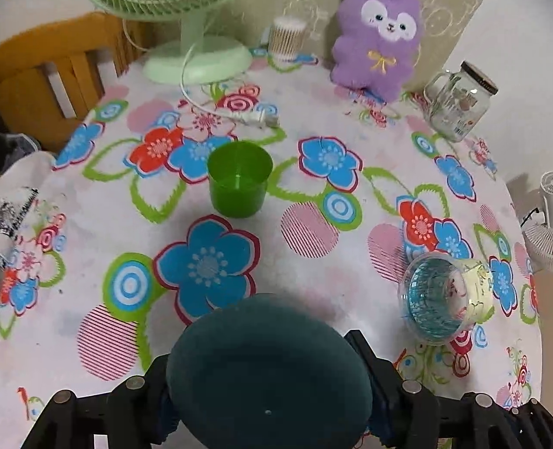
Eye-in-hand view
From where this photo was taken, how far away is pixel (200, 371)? The distance from the camera to pixel (200, 371) is 62 mm.
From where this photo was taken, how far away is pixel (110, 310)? The distance from the camera to pixel (110, 310) is 173 mm.
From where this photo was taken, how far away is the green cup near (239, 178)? The distance from the camera to the green cup near (239, 178) is 240 mm.
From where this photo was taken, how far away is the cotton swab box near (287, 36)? The distance from the camera to the cotton swab box near (287, 36) is 360 mm.
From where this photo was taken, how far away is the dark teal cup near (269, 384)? The distance from the camera to the dark teal cup near (269, 384) is 60 mm.
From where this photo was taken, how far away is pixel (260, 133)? The distance from the camera to pixel (260, 133) is 291 mm.
